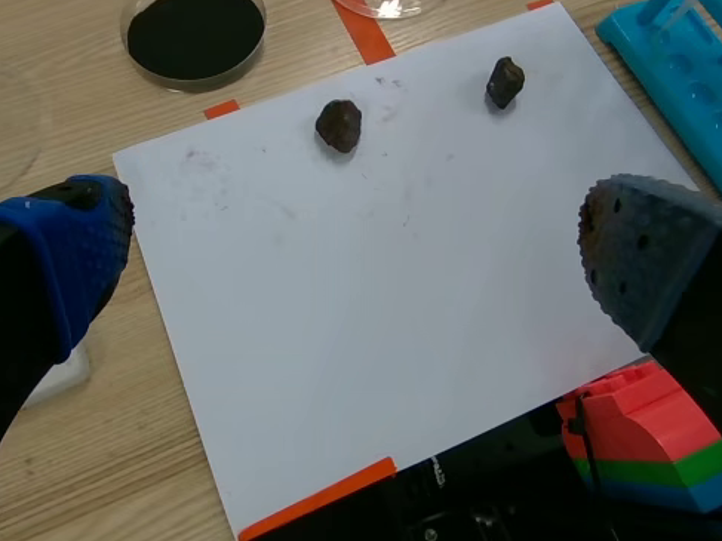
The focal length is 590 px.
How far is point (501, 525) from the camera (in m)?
0.264
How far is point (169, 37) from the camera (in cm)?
35.9
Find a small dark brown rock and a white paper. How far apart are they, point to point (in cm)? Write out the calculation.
Small dark brown rock: at (340, 119), depth ≈ 31.9 cm
White paper: at (377, 304), depth ≈ 29.7 cm
Difference in the image plane ≈ 9.9 cm
Depth difference = 31.9 - 29.7 = 2.2 cm
Straight-line distance = √(difference in the image plane² + depth difference²) = √(9.9² + 2.2²) = 10.1 cm
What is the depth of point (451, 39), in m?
0.365
